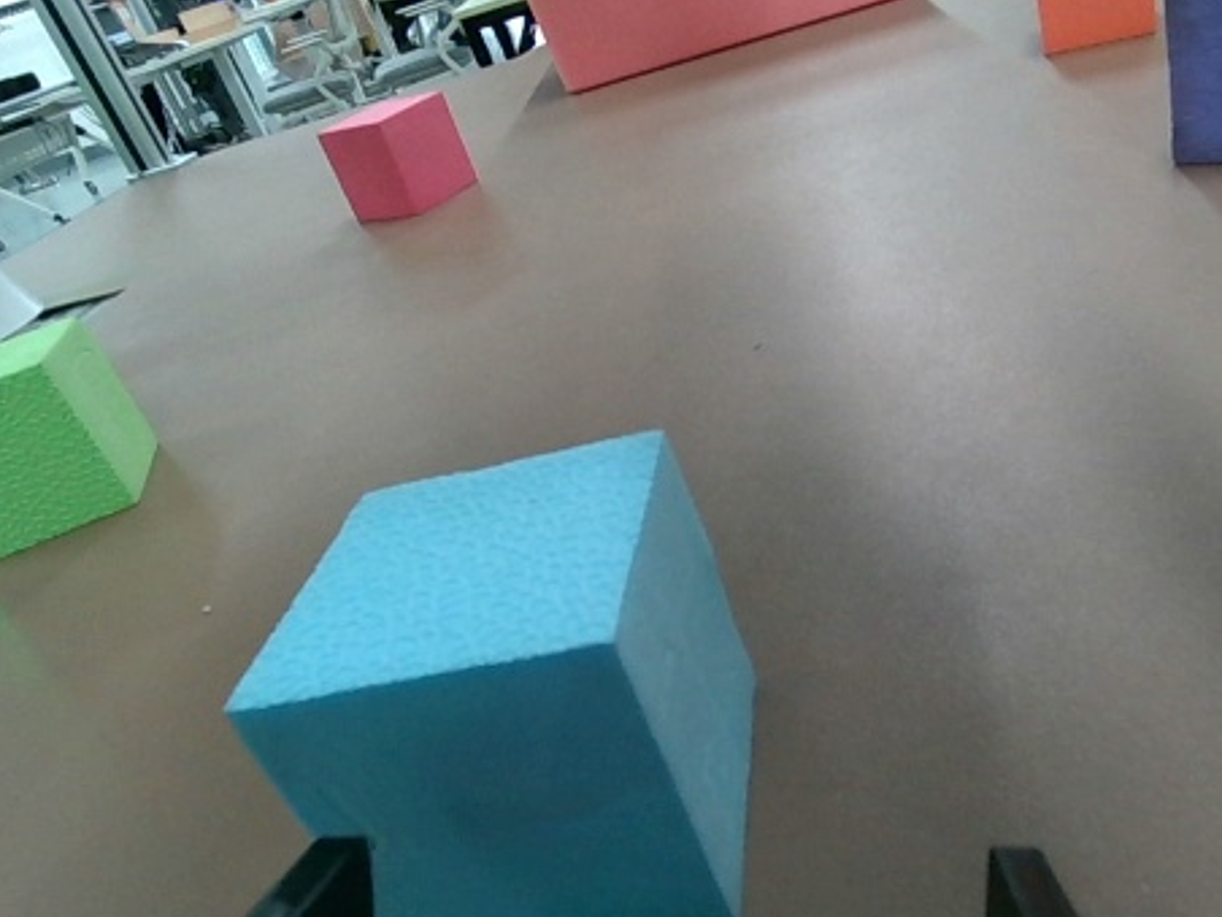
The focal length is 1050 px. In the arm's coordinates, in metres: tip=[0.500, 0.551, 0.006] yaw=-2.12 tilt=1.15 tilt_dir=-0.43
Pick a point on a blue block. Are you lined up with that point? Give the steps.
Blue block: pixel (501, 685)
Where the gripper would land, going straight down: (689, 866)
Gap right in the picture ≈ -0.013 m
Gap up in the picture ≈ -0.001 m
Picture right, in the arm's axes = (cos(yaw), sin(yaw)) = (cos(-2.12), sin(-2.12)) = (-0.522, -0.853)
Picture up, in the arm's axes = (-sin(yaw), cos(yaw)) = (0.853, -0.522)
Move = gap right × picture right + gap up × picture up = -0.013 × (-0.522, -0.853) + (-0.001) × (0.853, -0.522) = (0.006, 0.012) m
Target = tip + move = (0.500, 0.551) + (0.006, 0.012) = (0.506, 0.563) m
Distance to move = √(0.006² + 0.012²) = 0.013 m
Lined up (within 0.02 m)? 0.013 < 0.02, so yes
